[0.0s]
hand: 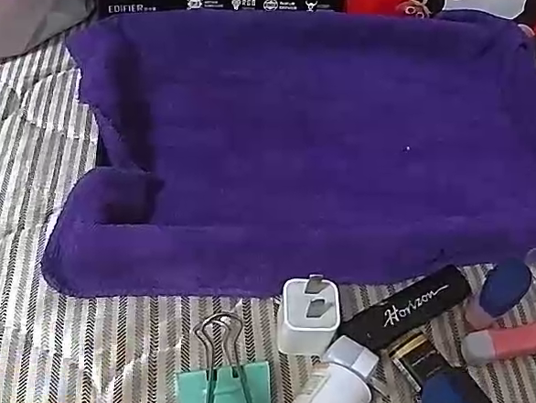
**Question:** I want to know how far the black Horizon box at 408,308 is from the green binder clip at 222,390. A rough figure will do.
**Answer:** 0.10 m

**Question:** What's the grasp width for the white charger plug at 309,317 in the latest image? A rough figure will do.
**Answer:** 0.03 m

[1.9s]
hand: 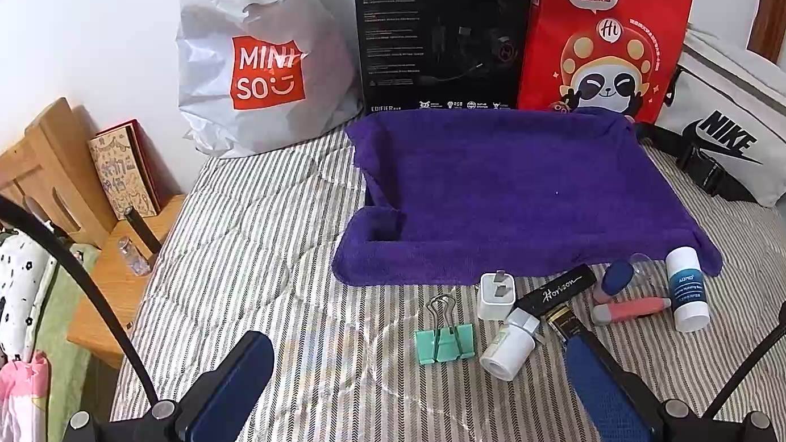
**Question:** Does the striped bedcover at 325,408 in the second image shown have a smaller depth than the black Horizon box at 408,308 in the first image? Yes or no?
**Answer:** yes

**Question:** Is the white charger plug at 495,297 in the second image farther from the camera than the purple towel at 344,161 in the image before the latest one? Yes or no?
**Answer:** no

